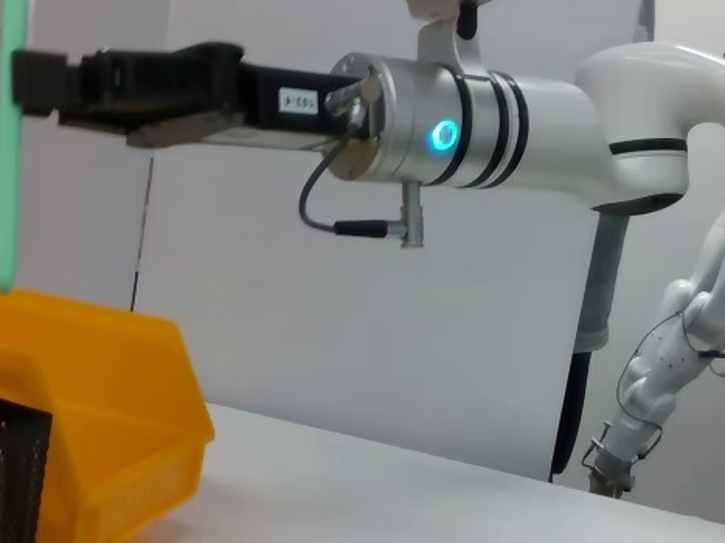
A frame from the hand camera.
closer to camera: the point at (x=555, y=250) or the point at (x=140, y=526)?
The point at (x=140, y=526)
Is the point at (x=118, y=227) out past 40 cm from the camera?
Yes
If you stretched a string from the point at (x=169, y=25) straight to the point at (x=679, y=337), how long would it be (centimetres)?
128.6 cm
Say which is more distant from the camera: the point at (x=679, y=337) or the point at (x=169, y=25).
The point at (x=679, y=337)
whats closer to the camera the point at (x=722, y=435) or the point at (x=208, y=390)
The point at (x=208, y=390)
